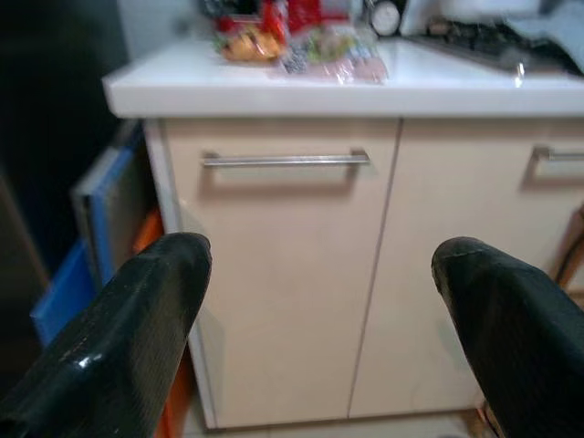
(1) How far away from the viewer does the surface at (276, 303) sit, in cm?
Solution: around 59.0 cm
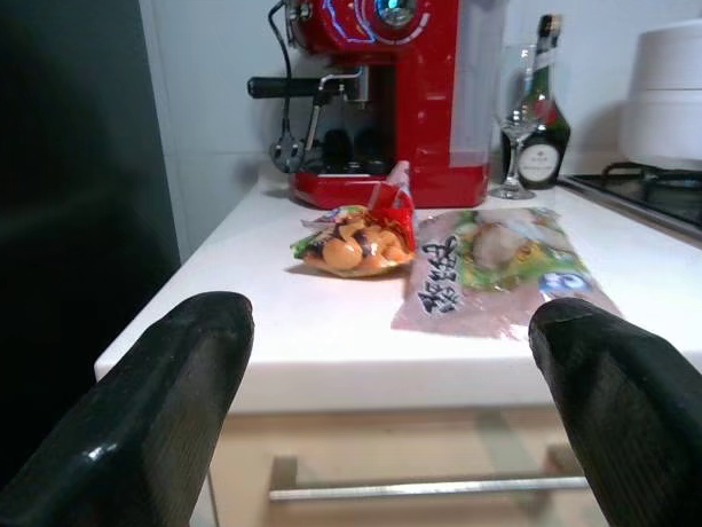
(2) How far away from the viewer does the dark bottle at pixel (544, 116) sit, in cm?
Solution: around 65.3 cm
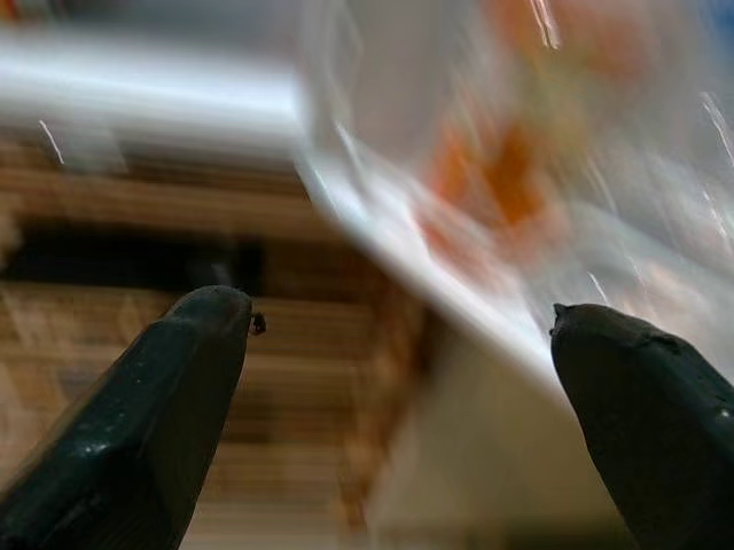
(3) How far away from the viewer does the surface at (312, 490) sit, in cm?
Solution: around 82.8 cm
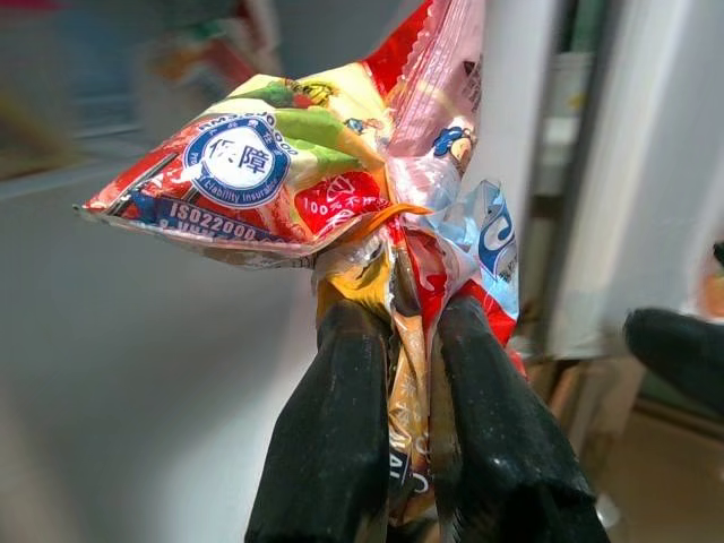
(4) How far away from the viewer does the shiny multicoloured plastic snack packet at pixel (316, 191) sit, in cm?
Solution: around 9.6 cm
